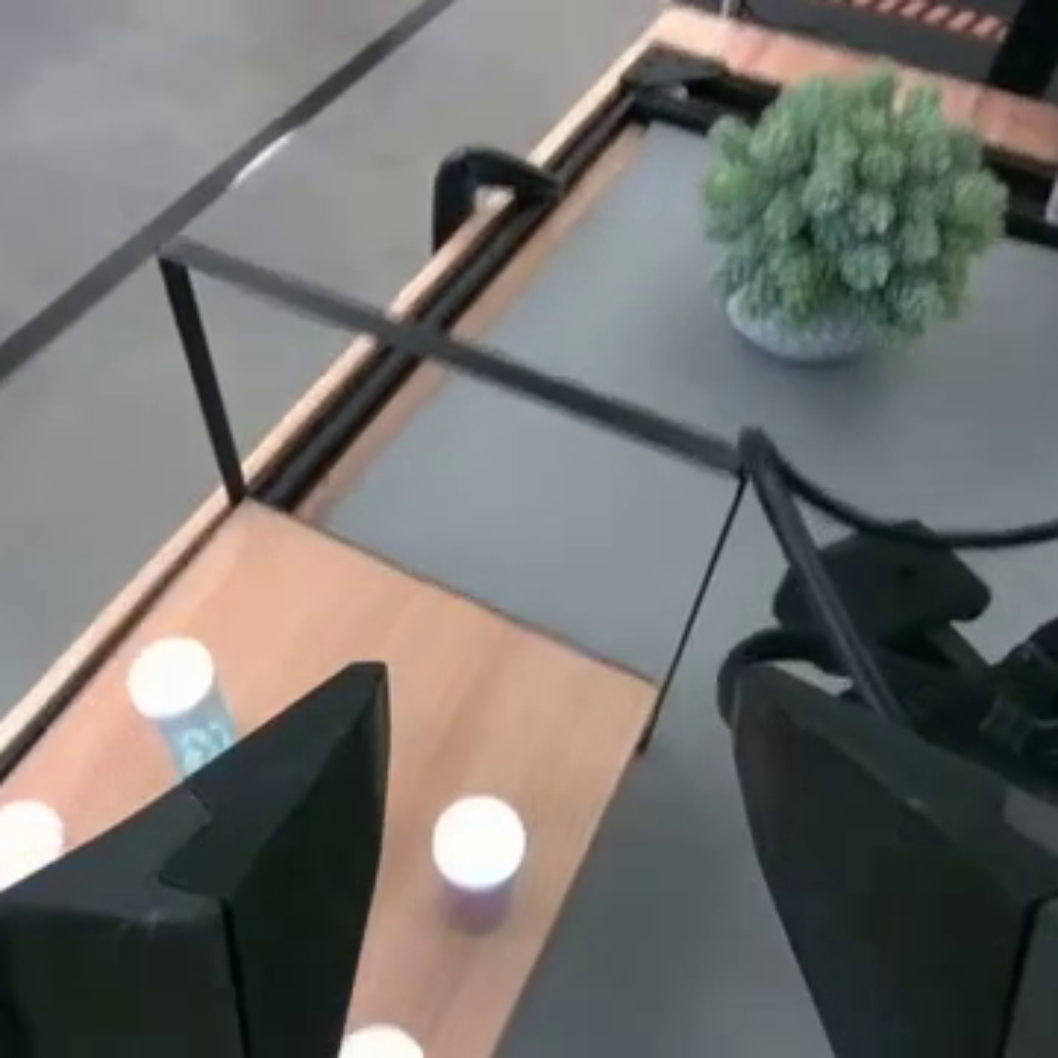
[request] Which would hide a larger part of the camera image when carried close to the lens, the round white cap located at [171, 671] or the plant?
[reply] the plant
[request] In this photo, which edge of the plant faces toward the round white cap located at [171, 671]: right or left?
[reply] left
[request] With fake shallow focus locked on the nearest part of the scene, which of the plant or the round white cap located at [171, 671] would look softer?
[reply] the plant
[request] Which direction, as seen by the camera, would carry the round white cap located at [171, 671] away from the plant rather than toward it: right or left?
[reply] left
[request] Making a collage where they overlap and the real depth order is kept, which of the plant or the round white cap located at [171, 671] goes behind?
[reply] the plant
[request] If a lid made to fit the round white cap located at [171, 671] were put over the plant, would it be too small?
[reply] yes
